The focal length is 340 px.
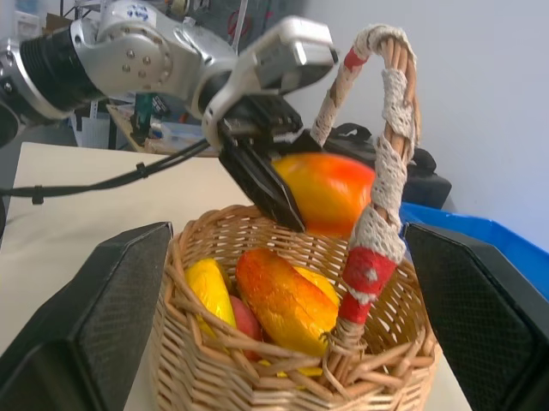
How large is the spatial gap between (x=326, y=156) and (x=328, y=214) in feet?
0.122

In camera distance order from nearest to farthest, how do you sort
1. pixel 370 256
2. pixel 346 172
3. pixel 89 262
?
1. pixel 89 262
2. pixel 370 256
3. pixel 346 172

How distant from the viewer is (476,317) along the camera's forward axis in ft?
0.220

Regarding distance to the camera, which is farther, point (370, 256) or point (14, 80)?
point (14, 80)

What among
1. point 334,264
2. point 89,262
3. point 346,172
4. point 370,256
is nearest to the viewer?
point 89,262

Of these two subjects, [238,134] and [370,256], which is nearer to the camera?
[370,256]

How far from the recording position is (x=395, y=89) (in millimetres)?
134

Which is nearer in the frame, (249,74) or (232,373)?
(232,373)

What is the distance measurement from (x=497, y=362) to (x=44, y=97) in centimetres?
32.0

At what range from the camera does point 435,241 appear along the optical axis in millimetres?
85

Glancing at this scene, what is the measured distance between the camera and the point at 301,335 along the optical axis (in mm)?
196

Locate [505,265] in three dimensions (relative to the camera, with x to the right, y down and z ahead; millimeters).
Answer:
(48, 12, 67)

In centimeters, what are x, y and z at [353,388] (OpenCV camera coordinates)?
(3.5, 7.5, 13.8)

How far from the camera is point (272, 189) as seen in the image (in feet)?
0.701

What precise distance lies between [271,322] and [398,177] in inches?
5.05

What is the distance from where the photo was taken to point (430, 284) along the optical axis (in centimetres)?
8.6

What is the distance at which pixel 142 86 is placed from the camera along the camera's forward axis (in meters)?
0.264

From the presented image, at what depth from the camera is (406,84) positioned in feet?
0.445

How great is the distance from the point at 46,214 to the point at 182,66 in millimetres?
283

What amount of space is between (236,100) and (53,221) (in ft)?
1.008

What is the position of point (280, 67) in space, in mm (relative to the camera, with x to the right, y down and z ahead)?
(7, -82, 202)

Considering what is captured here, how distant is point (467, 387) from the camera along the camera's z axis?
6.9 centimetres

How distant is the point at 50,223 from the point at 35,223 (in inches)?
0.57
